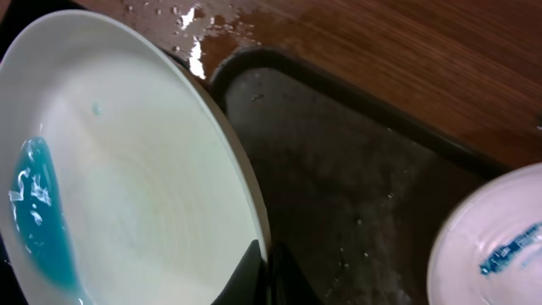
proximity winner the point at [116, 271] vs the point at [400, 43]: the point at [116, 271]
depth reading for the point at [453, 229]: 22.0cm
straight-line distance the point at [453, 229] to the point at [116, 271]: 24.8cm
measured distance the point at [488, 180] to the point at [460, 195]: 2.5cm
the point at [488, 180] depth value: 22.6cm
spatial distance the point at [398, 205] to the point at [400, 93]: 9.7cm
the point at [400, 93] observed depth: 23.7cm
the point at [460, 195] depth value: 22.8cm
